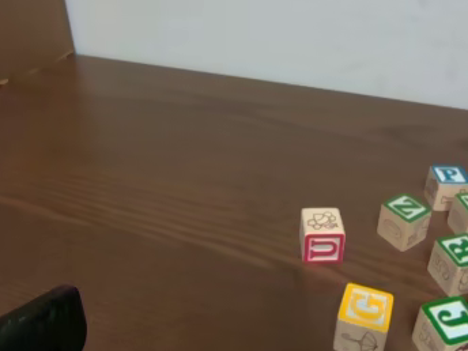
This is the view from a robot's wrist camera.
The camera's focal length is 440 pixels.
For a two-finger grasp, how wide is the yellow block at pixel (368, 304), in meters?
0.030
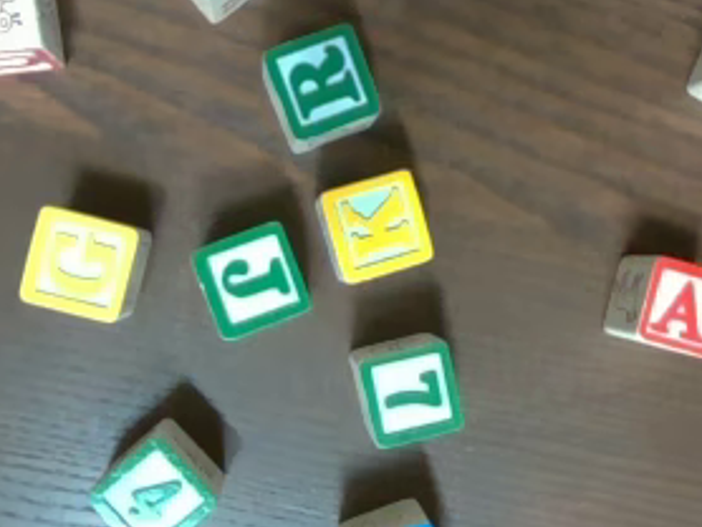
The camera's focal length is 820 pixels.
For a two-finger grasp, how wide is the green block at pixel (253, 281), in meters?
0.030
